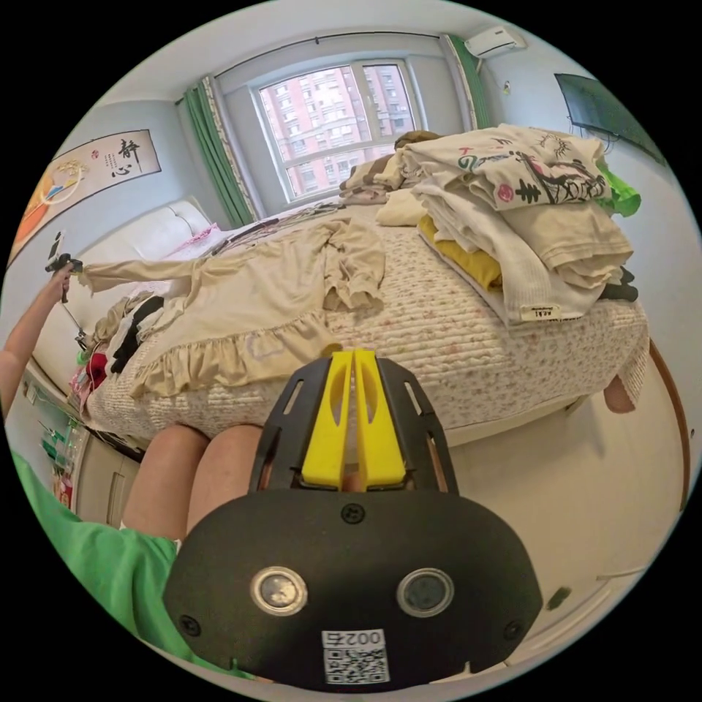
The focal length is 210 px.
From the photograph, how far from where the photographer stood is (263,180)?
2060mm

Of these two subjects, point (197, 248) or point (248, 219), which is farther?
point (248, 219)

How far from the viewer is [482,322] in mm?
257

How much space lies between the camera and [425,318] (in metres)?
0.28

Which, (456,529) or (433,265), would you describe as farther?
(433,265)

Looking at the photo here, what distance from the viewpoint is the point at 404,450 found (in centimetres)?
6.7

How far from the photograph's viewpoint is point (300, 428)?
0.07m

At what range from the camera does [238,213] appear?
221.9 cm

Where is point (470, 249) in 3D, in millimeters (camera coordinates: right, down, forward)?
(180, -165, 265)

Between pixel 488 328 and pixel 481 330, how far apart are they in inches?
0.48

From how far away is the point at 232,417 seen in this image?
31.9 cm

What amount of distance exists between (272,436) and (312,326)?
0.23 meters

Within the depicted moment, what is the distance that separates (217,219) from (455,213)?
315.3 centimetres

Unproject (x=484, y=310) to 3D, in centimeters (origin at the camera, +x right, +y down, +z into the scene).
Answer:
(19.2, -6.7, 26.4)

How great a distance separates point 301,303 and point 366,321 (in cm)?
11.9

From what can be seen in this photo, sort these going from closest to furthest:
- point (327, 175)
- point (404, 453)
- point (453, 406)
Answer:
point (404, 453)
point (453, 406)
point (327, 175)

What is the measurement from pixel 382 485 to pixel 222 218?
3.40 m

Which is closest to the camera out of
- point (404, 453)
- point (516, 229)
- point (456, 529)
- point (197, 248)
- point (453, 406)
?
point (456, 529)

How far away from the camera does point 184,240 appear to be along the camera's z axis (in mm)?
1410

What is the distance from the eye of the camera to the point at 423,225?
0.42 metres

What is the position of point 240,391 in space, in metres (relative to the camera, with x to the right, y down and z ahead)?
(-0.176, 0.055, 0.292)

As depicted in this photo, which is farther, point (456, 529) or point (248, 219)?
point (248, 219)

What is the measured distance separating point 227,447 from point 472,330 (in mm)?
407
